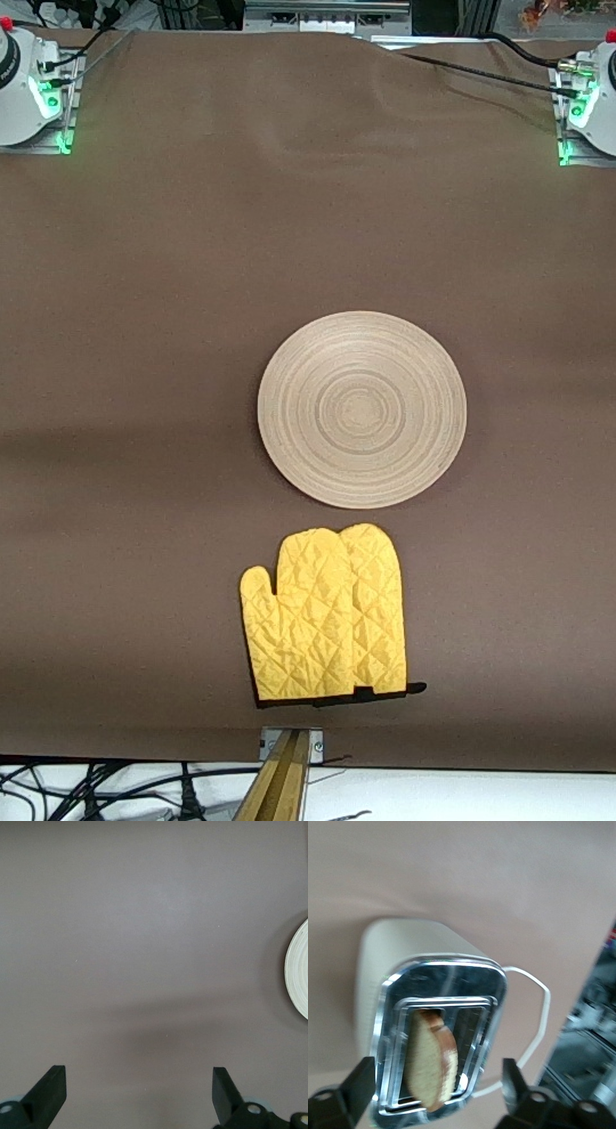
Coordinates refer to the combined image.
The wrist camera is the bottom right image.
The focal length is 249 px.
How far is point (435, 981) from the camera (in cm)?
24.4
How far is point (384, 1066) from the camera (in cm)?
27.1
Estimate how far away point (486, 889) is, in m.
0.421
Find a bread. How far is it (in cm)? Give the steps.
Location: (432, 1060)
Edges: (424, 1107), (439, 1010)
Size in pixels = sqrt((439 - 424)^2 + (1107 - 1010)^2) = 98 px
Real size: about 10.7 cm
Depth = focal length * real size / size in pixels = 249 * 10.7 / 98 = 27.2 cm
